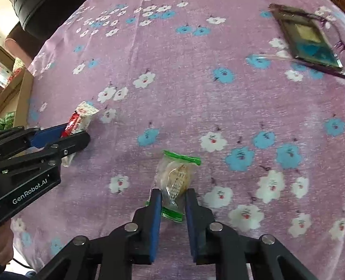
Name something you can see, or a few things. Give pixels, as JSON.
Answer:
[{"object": "green-edged clear snack packet", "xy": [175, 183]}]

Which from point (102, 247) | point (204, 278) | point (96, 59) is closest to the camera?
point (102, 247)

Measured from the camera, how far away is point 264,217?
10.2 centimetres

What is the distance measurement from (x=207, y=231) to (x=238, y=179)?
61 millimetres

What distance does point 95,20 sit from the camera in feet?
1.046

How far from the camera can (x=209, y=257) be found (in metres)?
0.058

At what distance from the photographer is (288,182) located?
0.106 metres

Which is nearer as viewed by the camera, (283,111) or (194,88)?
(283,111)

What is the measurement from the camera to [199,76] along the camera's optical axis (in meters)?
0.165

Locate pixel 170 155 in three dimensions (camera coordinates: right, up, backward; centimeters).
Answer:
(-0.1, -1.3, -13.6)

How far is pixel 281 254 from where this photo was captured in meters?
0.047

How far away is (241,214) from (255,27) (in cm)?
23.2

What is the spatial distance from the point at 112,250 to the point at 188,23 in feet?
0.884

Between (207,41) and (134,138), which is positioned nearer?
(134,138)

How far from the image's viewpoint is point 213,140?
137 mm

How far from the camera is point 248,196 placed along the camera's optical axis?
11.2 centimetres

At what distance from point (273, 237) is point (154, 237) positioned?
0.056 meters

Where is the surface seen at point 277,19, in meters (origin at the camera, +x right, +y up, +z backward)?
(0.156, 0.185, -0.173)
